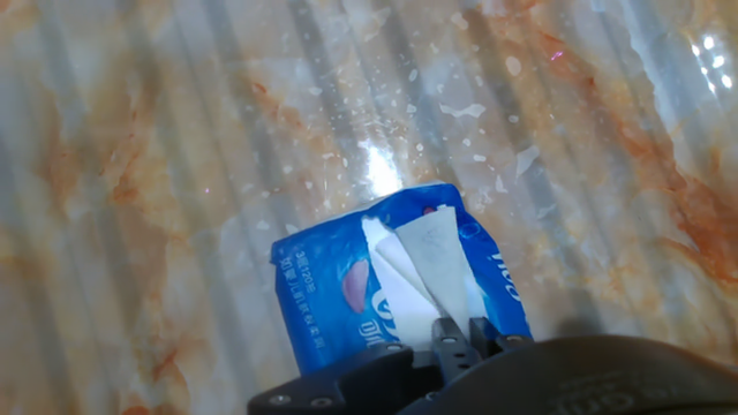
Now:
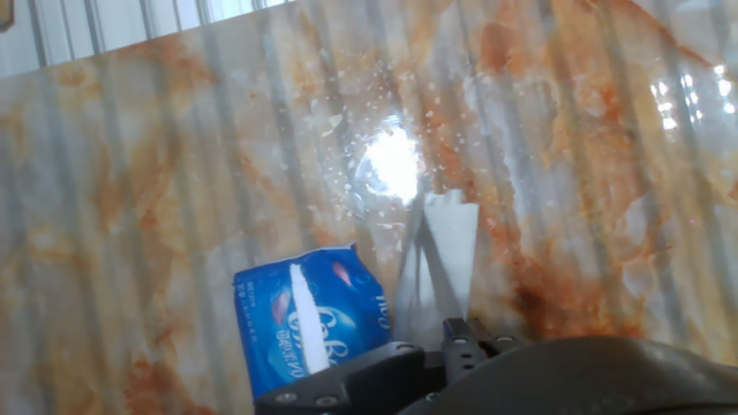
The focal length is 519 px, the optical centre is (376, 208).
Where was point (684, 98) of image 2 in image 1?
out of view
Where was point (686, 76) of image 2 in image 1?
out of view
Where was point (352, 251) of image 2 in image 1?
[451, 188]
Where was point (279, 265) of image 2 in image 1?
[344, 221]
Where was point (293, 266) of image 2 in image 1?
[366, 220]
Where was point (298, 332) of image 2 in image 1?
[391, 322]
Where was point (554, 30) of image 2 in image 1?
out of view
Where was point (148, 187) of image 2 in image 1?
[118, 144]
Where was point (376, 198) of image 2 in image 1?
[455, 120]
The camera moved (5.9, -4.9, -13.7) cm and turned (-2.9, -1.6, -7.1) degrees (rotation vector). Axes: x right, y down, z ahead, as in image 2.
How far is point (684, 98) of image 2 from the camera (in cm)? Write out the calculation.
Same point in image 1: out of view, so can't triangulate
Estimated depth ≈ 42.3 cm
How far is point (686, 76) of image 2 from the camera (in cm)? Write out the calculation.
Same point in image 1: out of view, so can't triangulate
Estimated depth ≈ 42.3 cm
